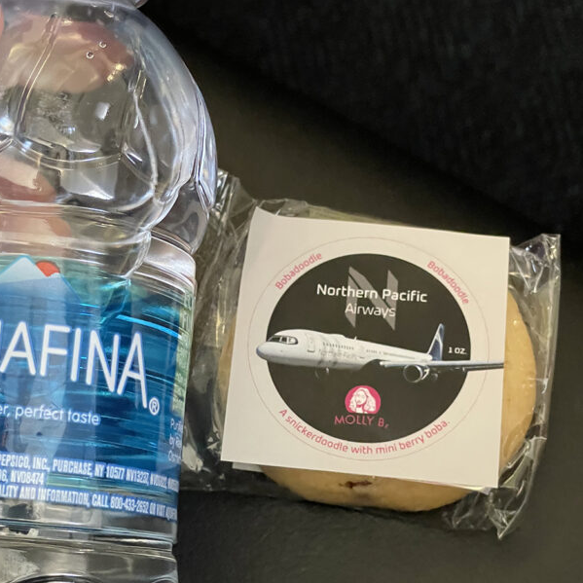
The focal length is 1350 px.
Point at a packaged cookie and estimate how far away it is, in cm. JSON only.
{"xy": [371, 361], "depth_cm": 31.8}
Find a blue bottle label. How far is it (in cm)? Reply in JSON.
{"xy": [29, 386], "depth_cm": 26.1}
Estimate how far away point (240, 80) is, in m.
0.336
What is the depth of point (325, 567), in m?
0.320
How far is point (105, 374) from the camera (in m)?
0.265
